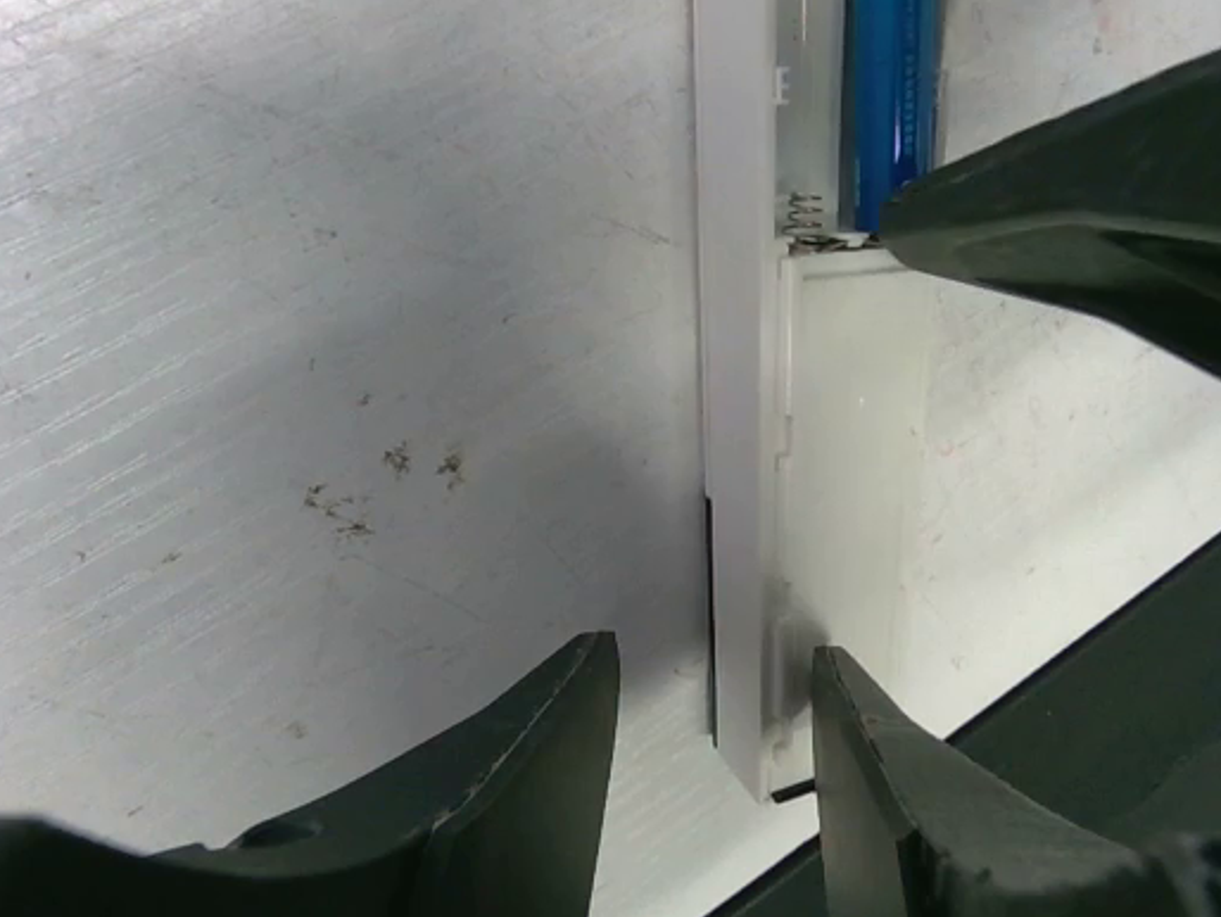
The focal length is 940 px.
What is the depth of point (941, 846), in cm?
7.1
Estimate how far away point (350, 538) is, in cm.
13.2
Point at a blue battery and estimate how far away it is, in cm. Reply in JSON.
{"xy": [901, 117], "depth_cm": 11.9}
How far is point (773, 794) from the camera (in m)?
0.161
